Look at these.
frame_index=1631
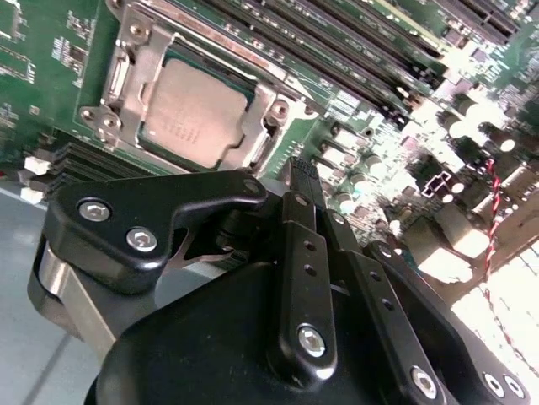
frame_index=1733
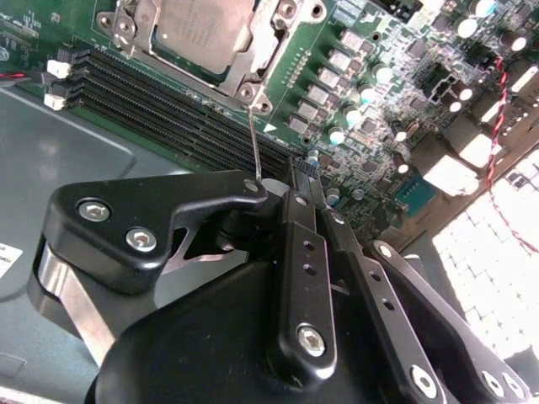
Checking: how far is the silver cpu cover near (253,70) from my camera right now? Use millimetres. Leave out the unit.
173

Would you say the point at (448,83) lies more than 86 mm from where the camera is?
yep

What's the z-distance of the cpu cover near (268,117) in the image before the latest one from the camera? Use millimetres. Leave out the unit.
157

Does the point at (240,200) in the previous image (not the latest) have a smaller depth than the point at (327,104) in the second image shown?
yep

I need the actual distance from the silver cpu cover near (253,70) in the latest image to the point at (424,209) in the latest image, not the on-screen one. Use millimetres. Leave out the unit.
130

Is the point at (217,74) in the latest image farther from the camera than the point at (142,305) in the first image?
yep

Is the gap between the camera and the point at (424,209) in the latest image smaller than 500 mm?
yep

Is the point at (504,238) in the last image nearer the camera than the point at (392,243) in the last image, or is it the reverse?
point at (504,238) in the last image

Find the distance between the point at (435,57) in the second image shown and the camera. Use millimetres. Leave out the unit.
167

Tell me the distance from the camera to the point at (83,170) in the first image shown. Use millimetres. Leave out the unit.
177

